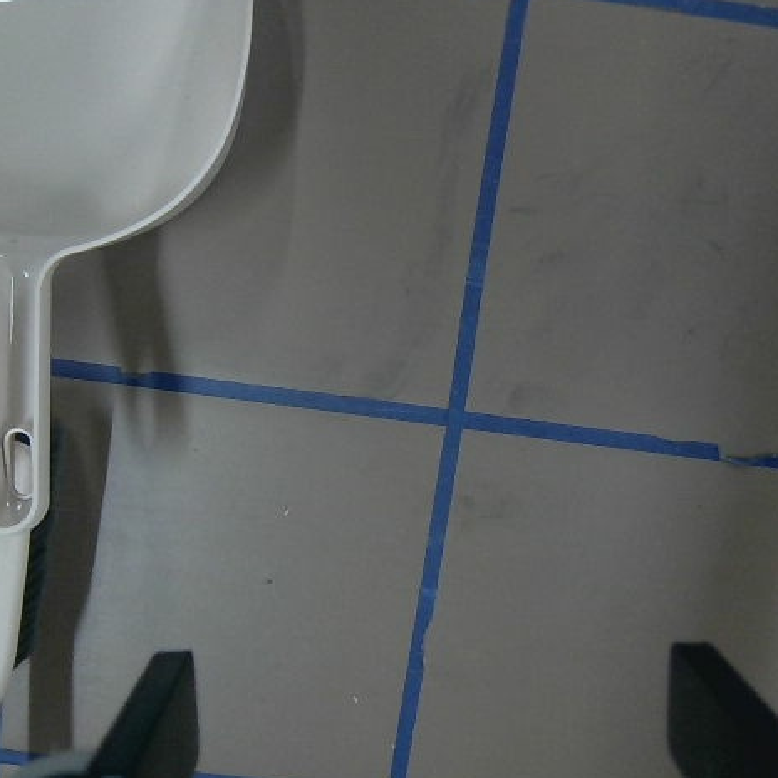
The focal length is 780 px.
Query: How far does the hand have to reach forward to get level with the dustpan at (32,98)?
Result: 0.275 m
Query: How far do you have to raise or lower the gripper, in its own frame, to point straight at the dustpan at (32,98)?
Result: Up by 0.185 m
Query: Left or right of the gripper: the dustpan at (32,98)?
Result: Left
